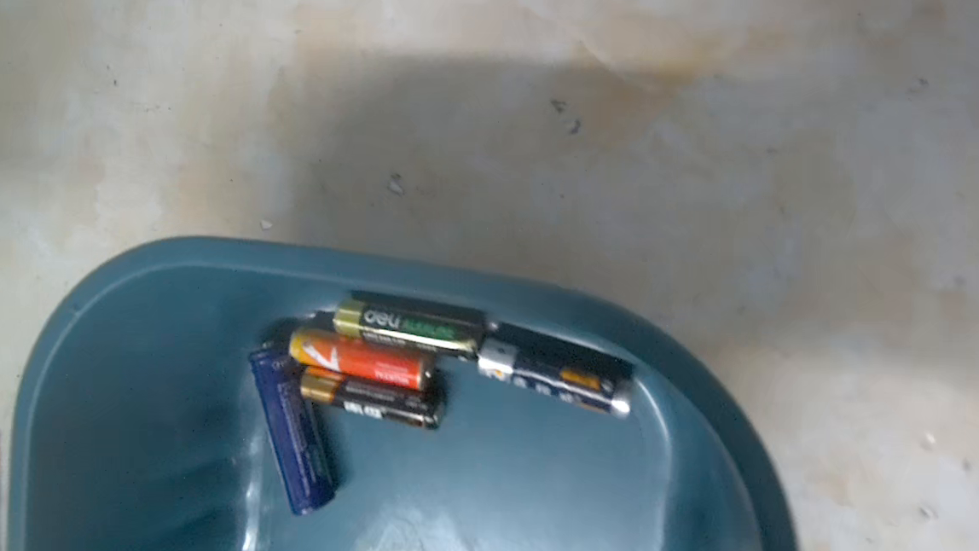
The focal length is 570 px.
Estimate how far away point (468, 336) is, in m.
0.157
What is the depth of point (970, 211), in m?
0.142
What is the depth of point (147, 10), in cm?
18.6
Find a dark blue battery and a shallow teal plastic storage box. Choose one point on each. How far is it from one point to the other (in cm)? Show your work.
Dark blue battery: at (296, 443), depth ≈ 17.1 cm
Shallow teal plastic storage box: at (517, 528), depth ≈ 16.9 cm
Gap across the image ≈ 6.9 cm
Depth gap = 17.1 - 16.9 = 0.2 cm
Distance = √(gap across the image² + depth gap²) = √(6.9² + 0.2²) = 6.9 cm
